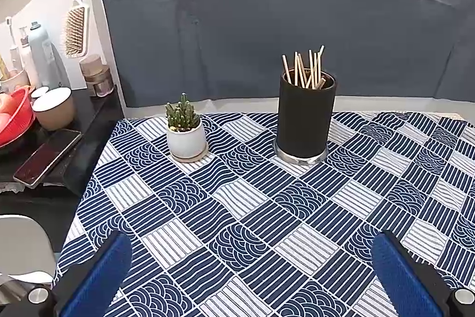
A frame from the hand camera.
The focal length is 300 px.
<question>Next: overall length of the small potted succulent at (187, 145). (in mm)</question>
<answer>124 mm.</answer>
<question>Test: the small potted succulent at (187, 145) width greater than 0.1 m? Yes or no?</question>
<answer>No.</answer>
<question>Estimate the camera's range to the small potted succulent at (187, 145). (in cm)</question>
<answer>56.9 cm.</answer>
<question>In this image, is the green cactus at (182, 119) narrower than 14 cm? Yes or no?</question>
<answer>Yes.</answer>
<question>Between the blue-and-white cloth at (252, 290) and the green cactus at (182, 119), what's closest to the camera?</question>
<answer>The blue-and-white cloth.</answer>
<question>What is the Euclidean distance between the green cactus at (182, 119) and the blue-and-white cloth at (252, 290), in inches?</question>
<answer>13.2 in.</answer>
